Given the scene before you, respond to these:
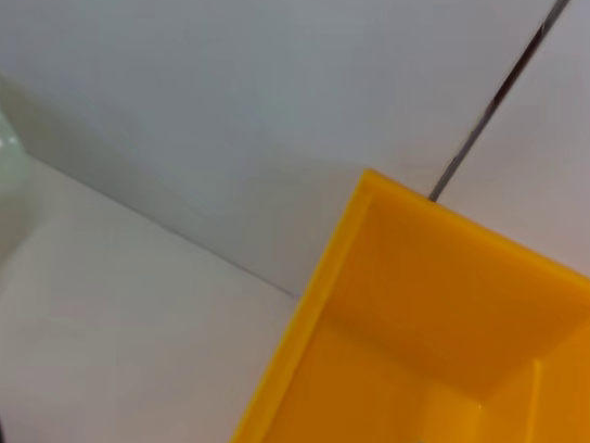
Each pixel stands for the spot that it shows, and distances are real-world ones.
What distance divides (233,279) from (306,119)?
0.131 metres

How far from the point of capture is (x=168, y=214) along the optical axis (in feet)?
1.325

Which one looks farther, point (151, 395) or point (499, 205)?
point (151, 395)

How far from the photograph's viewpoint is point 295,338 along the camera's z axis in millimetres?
281

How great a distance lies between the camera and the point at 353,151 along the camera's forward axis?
31.3 cm

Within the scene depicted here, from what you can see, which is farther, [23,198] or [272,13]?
[23,198]

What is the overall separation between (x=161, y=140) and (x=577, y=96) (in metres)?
0.213

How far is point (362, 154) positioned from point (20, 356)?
0.200 m

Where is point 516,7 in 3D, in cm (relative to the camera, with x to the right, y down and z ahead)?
(8.0, -7.8, 23.8)

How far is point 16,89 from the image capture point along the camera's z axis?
1.254 feet

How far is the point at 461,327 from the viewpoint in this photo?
35.4 centimetres

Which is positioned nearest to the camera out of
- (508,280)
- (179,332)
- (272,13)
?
(272,13)

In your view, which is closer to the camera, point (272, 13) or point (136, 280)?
point (272, 13)

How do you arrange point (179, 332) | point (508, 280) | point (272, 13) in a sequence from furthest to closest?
1. point (179, 332)
2. point (508, 280)
3. point (272, 13)

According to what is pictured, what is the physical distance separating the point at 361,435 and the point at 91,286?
6.72 inches

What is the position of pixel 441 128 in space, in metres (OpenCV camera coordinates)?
(0.064, -0.040, 0.285)

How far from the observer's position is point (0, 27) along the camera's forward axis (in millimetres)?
358

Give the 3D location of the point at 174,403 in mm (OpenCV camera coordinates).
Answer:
(-62, 94, 343)

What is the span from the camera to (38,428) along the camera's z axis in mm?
318

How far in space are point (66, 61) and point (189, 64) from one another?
0.257 feet

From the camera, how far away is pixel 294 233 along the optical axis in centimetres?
36.9

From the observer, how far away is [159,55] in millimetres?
322

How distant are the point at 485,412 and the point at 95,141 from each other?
0.900ft
